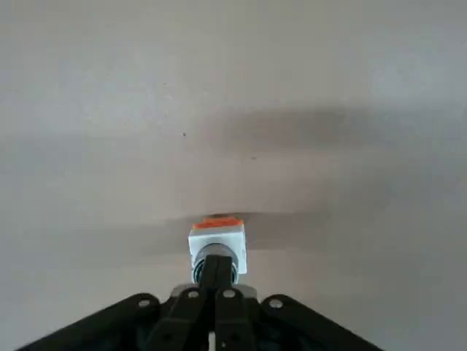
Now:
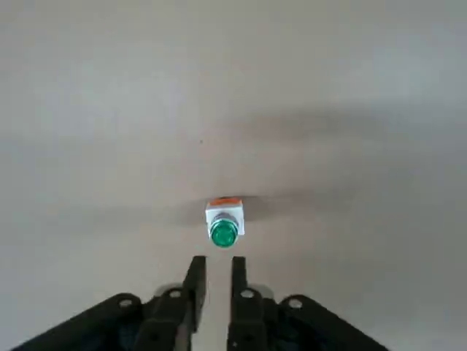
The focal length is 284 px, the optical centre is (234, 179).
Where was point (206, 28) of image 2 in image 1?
out of view
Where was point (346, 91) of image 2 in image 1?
[396, 62]
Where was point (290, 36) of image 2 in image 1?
out of view
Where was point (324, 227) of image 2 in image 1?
[358, 257]
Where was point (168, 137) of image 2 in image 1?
[137, 129]
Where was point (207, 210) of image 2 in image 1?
[191, 238]
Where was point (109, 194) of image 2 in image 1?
[54, 211]
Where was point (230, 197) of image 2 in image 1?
[226, 214]
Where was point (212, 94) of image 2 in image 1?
[200, 66]
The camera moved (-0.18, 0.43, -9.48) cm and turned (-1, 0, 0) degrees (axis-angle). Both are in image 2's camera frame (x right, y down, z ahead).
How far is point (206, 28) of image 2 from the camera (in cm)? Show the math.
Same point in image 1: out of view, so can't triangulate
Depth ≈ 28.0 cm
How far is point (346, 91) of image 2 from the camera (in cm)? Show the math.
Same point in image 1: (396, 62)
Lens distortion: small
Without the rotation = (396, 62) rotated by (1, 0, 0) degrees = (397, 56)
Parallax in x = 397 − 346 = 51 px
Pixels from centre = 397 − 234 = 163 px
Depth = (focal length × move right − pixels from centre × move ahead) ÷ parallax = (284 × (-0.18) − 163 × (-9.48)) ÷ 51 = (-51.12 − (-1545.24)) ÷ 51 = 1494.12 ÷ 51 = 29.3 cm
